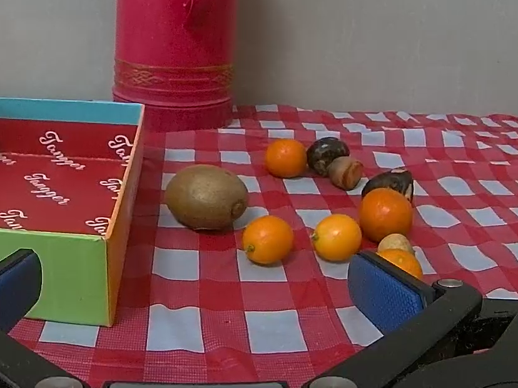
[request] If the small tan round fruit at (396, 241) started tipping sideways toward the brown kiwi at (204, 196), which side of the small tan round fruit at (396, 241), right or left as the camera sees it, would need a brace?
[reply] Left
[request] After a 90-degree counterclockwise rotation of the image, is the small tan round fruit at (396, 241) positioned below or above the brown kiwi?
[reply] Above
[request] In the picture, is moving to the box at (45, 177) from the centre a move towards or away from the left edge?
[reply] Towards
